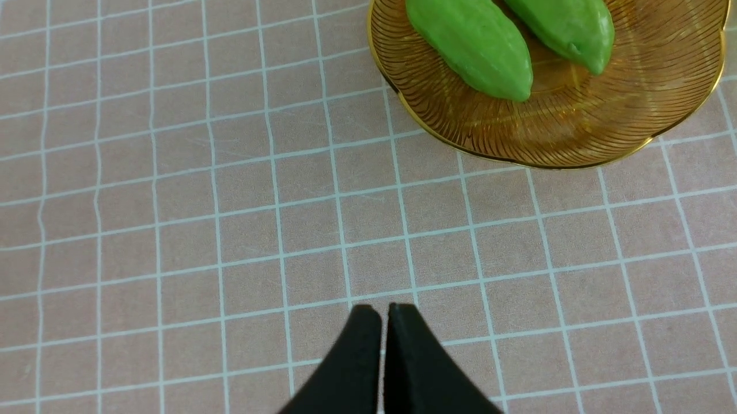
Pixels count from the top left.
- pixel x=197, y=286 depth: 15.3 inches
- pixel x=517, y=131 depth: 15.1 inches
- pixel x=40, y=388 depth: 15.1 inches
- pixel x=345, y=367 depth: 3.4 inches
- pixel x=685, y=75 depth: 14.4 inches
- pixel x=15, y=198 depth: 16.6 inches
